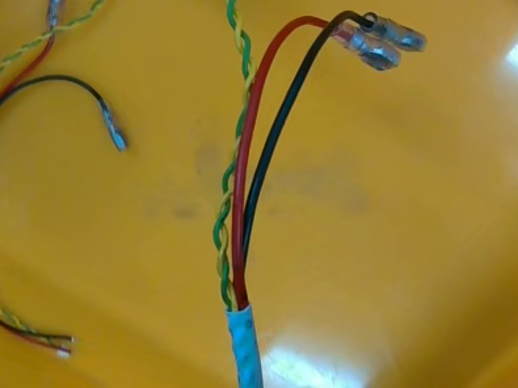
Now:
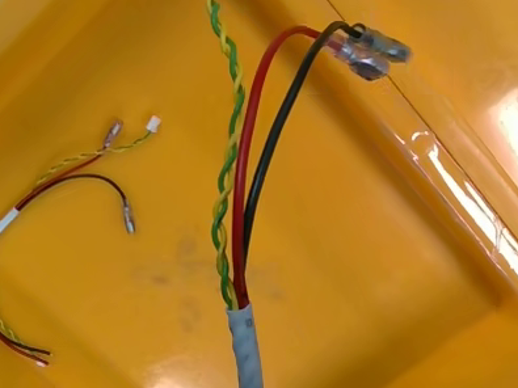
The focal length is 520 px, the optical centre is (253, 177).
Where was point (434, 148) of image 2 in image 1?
out of view
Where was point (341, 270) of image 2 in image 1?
[455, 144]
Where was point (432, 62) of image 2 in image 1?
out of view
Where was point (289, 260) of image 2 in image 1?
[367, 144]
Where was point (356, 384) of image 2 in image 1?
[509, 317]
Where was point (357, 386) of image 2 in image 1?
[512, 319]
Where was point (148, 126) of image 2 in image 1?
out of view
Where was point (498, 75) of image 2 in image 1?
out of view
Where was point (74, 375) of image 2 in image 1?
[109, 361]
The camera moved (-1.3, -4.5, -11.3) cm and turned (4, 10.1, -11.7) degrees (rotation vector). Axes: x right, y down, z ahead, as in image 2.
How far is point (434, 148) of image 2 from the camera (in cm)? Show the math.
Same point in image 1: out of view, so can't triangulate
Depth ≈ 24.1 cm
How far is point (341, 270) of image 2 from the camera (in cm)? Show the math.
Same point in image 1: (455, 144)
Lens distortion: small
Corrected for the turn = (455, 144) rotated by (-4, -10.1, 11.7) degrees = (355, 211)
Parallax in y = 211 − 270 = -59 px
Pixels from centre = 211 − 177 = 34 px
Depth = (focal length × move down − pixels from centre × move ahead) ÷ parallax = (520 × (-4.5) − 34 × (-11.3)) ÷ (-59) = (-2340 − (-384.2)) ÷ (-59) = -1955.8 ÷ (-59) = 33.1 cm
